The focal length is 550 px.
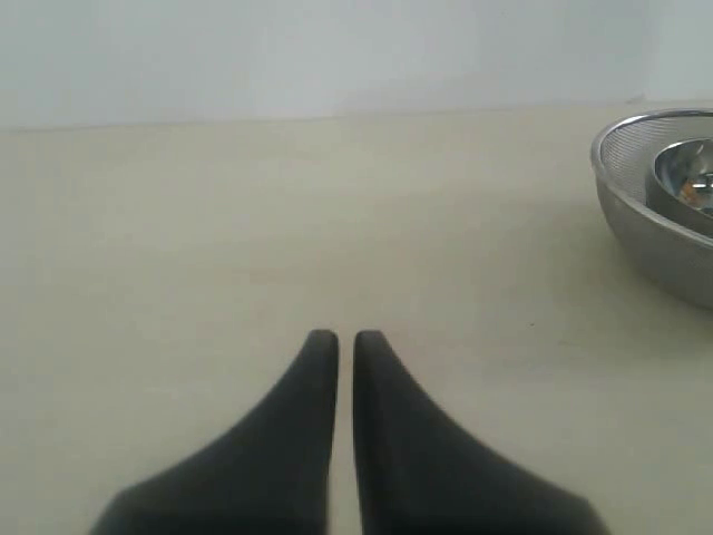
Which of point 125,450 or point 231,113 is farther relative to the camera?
point 231,113

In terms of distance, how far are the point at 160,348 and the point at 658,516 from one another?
28.6 cm

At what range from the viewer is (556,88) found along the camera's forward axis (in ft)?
2.17

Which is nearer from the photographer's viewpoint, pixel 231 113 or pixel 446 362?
pixel 446 362

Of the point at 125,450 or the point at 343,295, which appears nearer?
the point at 125,450

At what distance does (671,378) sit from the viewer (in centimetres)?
31.8

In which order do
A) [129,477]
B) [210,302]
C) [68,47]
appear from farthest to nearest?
[68,47] > [210,302] > [129,477]

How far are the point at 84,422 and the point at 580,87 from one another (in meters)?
0.62

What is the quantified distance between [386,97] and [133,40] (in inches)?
11.28

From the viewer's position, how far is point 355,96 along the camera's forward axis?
0.66 m

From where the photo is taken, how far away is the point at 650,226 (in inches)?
13.02

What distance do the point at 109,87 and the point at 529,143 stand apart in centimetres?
47.0

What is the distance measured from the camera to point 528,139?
58.9cm

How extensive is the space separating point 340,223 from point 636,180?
23.0 centimetres

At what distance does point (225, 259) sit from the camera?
42.8cm

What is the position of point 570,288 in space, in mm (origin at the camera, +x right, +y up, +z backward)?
(152, -32, -386)

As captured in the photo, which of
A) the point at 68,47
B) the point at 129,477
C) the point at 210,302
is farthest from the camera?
the point at 68,47

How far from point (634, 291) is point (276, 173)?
0.33 m

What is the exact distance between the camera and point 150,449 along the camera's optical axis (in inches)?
11.39

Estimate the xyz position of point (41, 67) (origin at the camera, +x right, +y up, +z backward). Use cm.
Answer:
(-34.2, 19.2, -60.7)

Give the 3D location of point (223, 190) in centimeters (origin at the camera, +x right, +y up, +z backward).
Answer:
(-12.4, 5.0, -51.9)

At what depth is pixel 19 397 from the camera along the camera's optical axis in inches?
12.71

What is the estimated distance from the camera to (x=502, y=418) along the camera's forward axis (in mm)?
298
